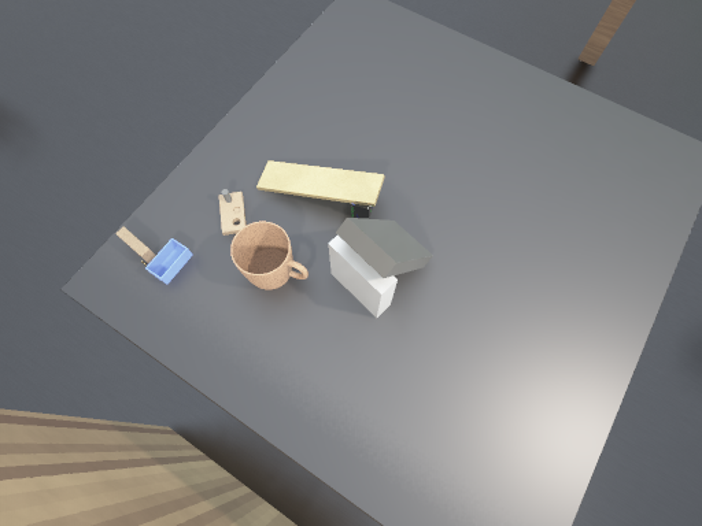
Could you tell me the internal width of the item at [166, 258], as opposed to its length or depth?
about 1.3 inches
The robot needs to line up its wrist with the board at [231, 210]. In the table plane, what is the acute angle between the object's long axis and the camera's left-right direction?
about 79°
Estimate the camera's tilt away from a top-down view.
about 22°
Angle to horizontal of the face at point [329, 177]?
about 14°
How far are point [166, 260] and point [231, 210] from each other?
about 5.7 inches
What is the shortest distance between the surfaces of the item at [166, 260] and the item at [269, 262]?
about 3.8 inches
